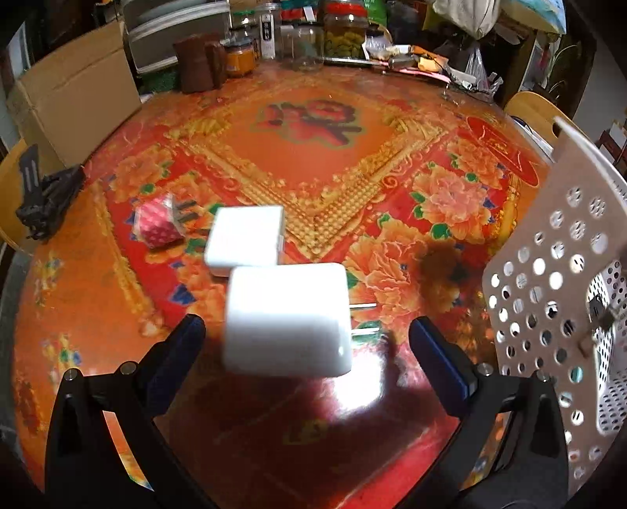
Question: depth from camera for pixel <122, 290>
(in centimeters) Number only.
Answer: 14.1

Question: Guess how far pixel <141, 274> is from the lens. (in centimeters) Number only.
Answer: 15.0

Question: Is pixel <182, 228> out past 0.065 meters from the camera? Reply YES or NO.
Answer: YES

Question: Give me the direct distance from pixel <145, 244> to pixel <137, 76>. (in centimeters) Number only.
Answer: 49.6

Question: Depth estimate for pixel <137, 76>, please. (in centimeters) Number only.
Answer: 33.7

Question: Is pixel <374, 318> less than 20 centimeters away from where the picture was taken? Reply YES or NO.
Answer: YES

